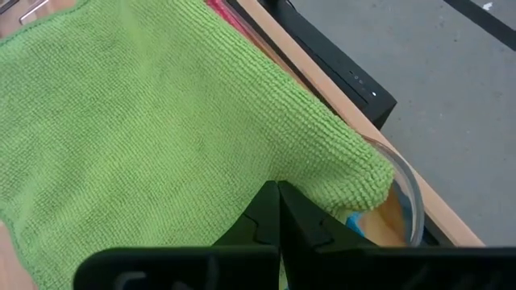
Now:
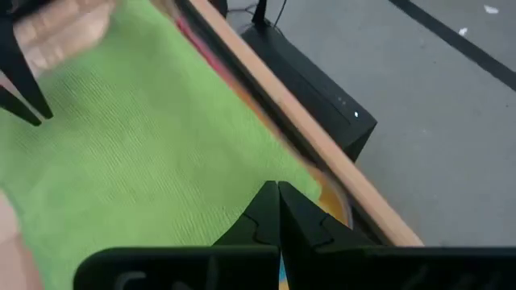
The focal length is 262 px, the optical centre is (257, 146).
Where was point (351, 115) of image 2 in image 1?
[368, 94]
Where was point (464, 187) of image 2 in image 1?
[481, 172]
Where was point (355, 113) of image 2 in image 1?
[373, 93]
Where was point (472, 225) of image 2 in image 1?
[489, 211]
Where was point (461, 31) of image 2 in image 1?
[486, 6]
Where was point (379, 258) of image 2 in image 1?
on the gripper
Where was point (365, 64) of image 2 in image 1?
[379, 42]
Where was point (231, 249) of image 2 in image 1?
on the gripper
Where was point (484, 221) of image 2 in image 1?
[501, 208]
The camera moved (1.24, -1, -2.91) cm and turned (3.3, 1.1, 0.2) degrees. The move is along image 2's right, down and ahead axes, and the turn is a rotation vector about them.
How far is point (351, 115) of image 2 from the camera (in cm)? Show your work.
Same point in image 1: (368, 94)
Lens distortion: small
Corrected for the turn = (368, 94) rotated by (-3.3, -1.1, -0.2) degrees = (361, 109)
Parallax in x = 361 - 351 = 10 px
Pixels from centre = 361 - 257 = 104 px
Depth = (focal length · move right - pixels from centre · move ahead) / parallax = (262 · 1.24 - 104 · (-2.91)) / 10 = (324.88 - (-302.64)) / 10 = 627.52 / 10 = 62.8 cm
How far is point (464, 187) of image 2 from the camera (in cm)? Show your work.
Same point in image 1: (481, 172)
Lens distortion: small
Corrected for the turn = (481, 172) rotated by (-3.3, -1.1, -0.2) degrees = (474, 186)
Parallax in x = 474 - 464 = 10 px
Pixels from centre = 474 - 257 = 217 px
Depth = (focal length · move right - pixels from centre · move ahead) / parallax = (262 · 1.24 - 217 · (-2.91)) / 10 = (324.88 - (-631.47)) / 10 = 956.35 / 10 = 95.6 cm
